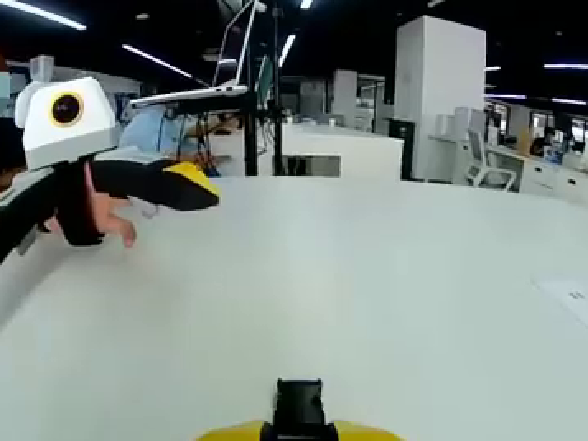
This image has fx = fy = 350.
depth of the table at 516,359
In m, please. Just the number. 0.171
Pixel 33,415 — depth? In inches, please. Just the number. 4.5
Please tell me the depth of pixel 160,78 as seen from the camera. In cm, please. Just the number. 547.8
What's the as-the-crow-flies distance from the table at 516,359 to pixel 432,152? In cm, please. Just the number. 463.0
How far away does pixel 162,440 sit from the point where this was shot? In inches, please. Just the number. 4.6
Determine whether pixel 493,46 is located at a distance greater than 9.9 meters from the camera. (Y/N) N
